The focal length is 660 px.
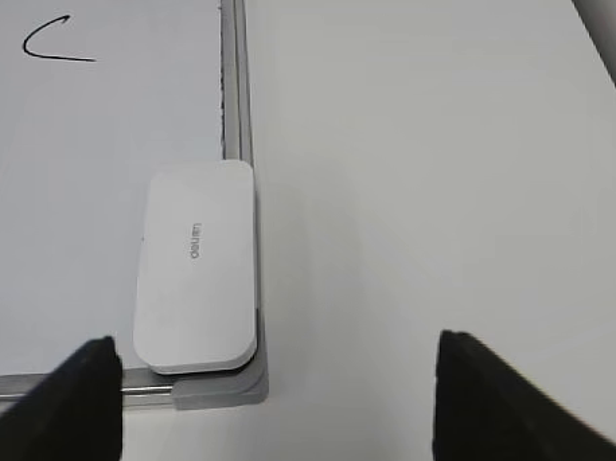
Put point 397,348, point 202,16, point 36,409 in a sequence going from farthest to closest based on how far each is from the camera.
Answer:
point 202,16, point 397,348, point 36,409

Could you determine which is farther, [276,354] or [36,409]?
[276,354]

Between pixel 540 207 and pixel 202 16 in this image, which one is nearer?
pixel 540 207

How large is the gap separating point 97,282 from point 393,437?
180 millimetres

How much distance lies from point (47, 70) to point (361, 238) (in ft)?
0.839

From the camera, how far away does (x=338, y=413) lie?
33.2cm

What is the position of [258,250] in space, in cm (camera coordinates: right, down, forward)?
(-2.9, 1.2, 38.8)

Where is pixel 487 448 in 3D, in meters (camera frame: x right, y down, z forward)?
(0.026, 0.031, 0.096)

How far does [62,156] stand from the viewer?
1.375ft

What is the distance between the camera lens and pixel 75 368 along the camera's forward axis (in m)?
0.101

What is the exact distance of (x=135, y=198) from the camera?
402 mm

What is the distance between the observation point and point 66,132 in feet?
1.416

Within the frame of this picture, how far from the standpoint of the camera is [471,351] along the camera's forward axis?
10.9 cm

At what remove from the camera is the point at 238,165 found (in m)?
0.379

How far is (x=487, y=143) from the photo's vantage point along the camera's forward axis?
449 millimetres

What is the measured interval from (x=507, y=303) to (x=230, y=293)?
16.0cm

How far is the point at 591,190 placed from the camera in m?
0.428

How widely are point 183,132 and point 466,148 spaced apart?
188mm

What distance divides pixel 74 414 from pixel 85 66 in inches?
16.62

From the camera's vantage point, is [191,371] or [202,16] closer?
[191,371]

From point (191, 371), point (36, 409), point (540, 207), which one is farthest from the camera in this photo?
point (540, 207)

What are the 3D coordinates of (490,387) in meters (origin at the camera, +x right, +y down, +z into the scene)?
(0.026, 0.023, 0.097)

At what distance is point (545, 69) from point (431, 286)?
21.6cm
